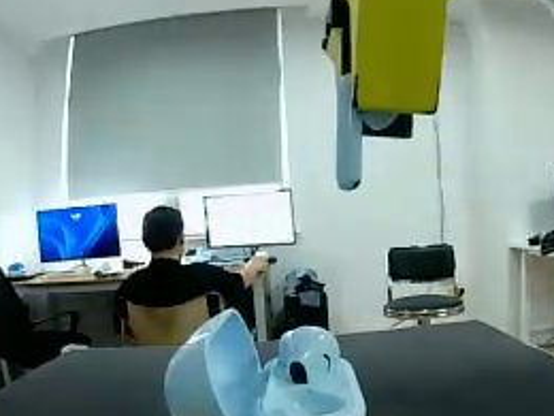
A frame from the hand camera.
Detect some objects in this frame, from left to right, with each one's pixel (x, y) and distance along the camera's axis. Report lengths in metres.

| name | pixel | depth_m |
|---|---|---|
| computer monitor | [77, 231] | 2.662 |
| gray roller blind | [192, 101] | 2.832 |
| computer monitor | [248, 218] | 2.635 |
| black office chair | [431, 263] | 2.004 |

